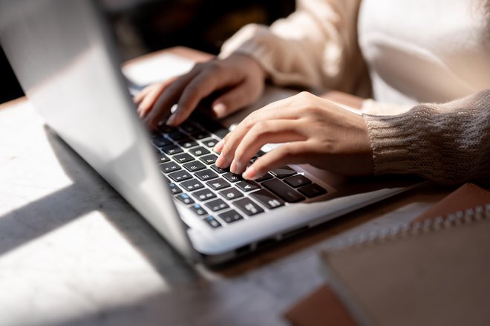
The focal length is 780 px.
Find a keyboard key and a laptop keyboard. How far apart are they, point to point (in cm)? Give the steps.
Keyboard key: at (283, 191), depth ≈ 71.4 cm
Laptop keyboard: at (221, 183), depth ≈ 73.4 cm
Gap in the image plane ≈ 5.8 cm
Depth gap = 73.4 − 71.4 = 2.0 cm
Straight-line distance = √(gap in the image plane² + depth gap²) = √(5.8² + 2.0²) = 6.1 cm
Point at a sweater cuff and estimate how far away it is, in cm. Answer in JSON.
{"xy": [392, 142], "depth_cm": 73.8}
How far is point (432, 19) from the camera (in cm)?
94.0
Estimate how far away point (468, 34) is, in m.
0.882
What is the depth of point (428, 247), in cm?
59.6
